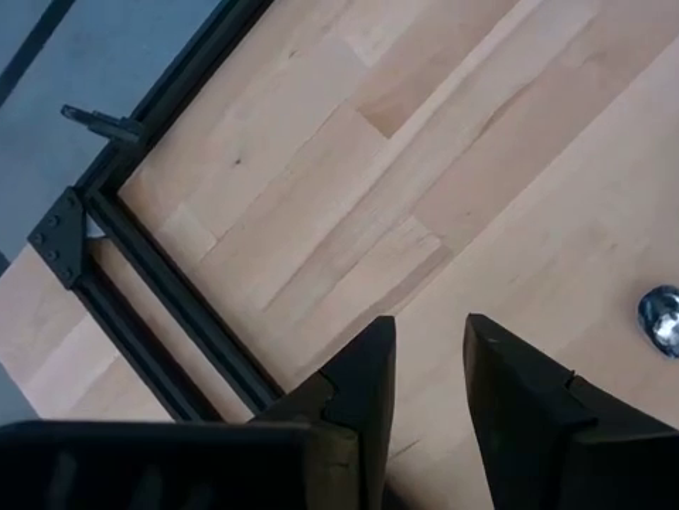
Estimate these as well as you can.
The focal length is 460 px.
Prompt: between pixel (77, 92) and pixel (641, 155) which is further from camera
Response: pixel (77, 92)

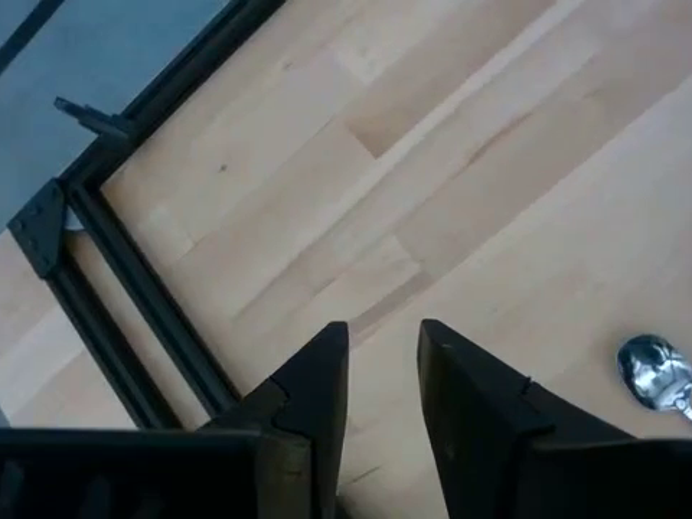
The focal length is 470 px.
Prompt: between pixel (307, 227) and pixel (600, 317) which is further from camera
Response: pixel (307, 227)

